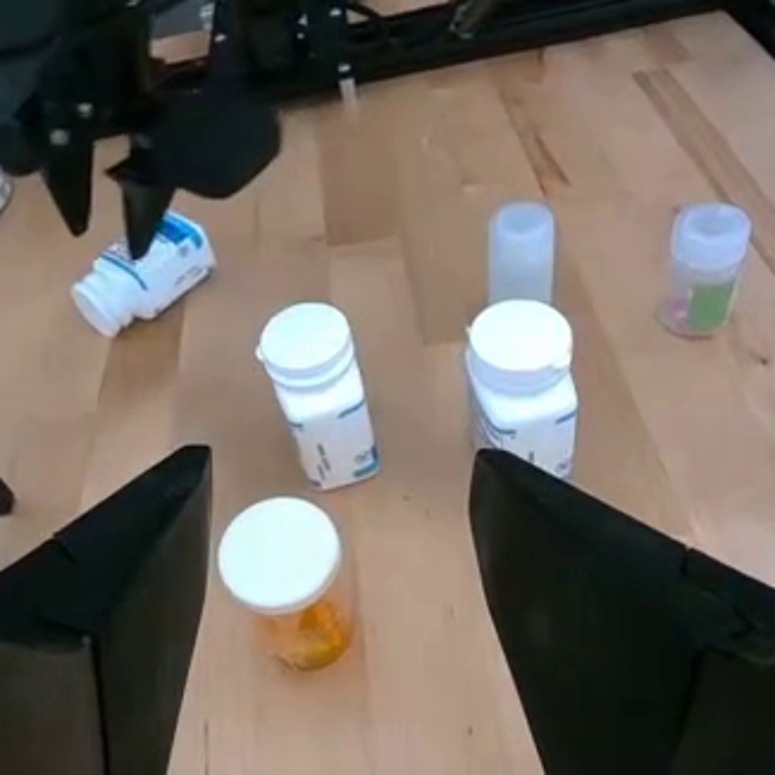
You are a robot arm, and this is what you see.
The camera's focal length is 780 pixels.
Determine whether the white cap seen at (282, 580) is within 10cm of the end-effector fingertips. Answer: No
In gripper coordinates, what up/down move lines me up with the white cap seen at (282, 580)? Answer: Down: 11.6cm
